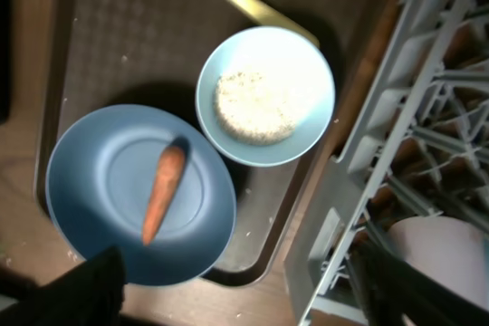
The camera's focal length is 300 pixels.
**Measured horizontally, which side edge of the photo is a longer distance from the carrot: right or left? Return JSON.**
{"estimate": "right"}

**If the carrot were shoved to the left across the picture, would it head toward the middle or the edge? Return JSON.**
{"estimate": "the edge"}

